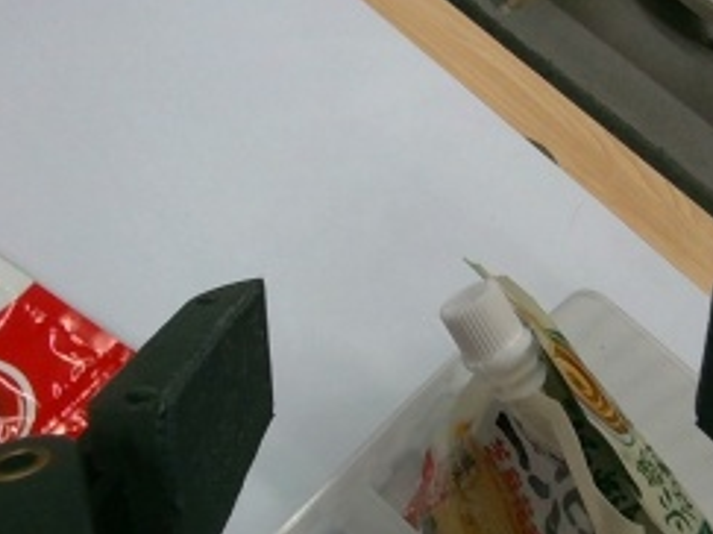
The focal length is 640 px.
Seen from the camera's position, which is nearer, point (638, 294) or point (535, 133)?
point (638, 294)

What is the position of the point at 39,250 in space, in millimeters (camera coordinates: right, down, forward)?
(-148, -7, 320)

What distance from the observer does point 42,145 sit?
352mm

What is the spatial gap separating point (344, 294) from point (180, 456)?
266 mm

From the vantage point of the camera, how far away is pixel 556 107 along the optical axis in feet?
1.563

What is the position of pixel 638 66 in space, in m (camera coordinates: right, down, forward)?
(0.701, -0.501, 1.519)

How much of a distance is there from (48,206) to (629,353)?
28.3 cm

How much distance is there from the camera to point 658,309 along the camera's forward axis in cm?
36.6

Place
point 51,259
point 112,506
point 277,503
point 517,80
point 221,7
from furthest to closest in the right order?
1. point 517,80
2. point 221,7
3. point 51,259
4. point 277,503
5. point 112,506

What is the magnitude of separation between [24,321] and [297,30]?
0.254m

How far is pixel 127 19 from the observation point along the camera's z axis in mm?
413

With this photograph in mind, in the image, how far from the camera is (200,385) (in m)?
0.076

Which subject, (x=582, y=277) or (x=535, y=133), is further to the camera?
(x=535, y=133)

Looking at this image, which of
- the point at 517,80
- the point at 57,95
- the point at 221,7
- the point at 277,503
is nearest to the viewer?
the point at 277,503

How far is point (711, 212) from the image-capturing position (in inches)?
51.01

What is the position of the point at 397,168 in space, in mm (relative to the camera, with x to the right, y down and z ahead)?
(26, -59, 387)

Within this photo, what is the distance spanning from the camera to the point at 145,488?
68 mm

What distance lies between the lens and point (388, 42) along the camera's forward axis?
448 mm

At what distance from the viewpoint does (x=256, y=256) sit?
33.8 centimetres

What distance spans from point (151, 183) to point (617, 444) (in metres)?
0.277

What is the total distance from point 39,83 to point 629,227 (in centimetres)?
37.3

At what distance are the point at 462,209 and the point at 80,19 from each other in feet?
0.842

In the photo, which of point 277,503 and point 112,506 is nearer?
point 112,506
